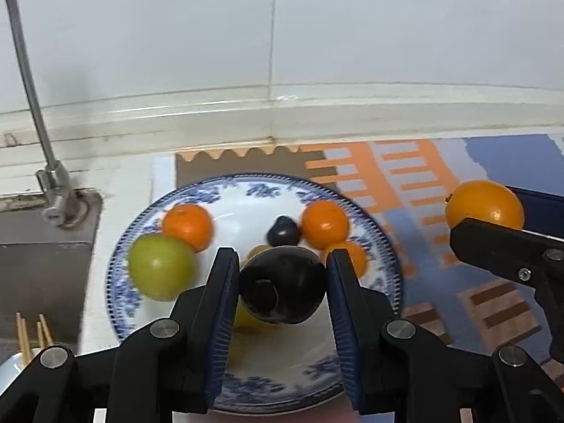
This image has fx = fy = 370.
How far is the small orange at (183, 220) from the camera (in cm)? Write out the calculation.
Actual size ≈ 3.9 cm
Opposite edges: (167, 212), (212, 236)
Size in the image = sqrt((212 - 167)^2 + (236 - 212)^2) = 51 px
Distance = focal length * actual size / size in the image = 370 * 3.9 / 51 = 28.3 cm
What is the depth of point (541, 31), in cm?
42.2
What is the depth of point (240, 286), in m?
0.121
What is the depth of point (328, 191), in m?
0.333
